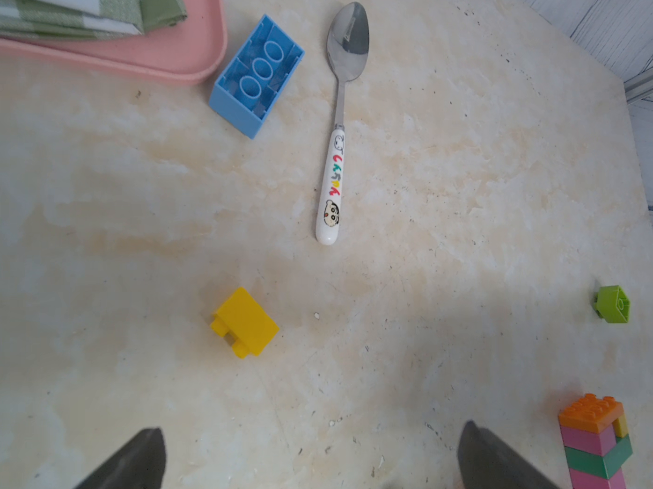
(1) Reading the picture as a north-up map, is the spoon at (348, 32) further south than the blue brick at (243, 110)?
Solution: no
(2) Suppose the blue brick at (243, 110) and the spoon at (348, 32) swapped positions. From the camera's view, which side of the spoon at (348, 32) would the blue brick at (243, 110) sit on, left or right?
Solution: right
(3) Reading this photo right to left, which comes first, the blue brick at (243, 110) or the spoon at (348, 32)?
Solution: the spoon
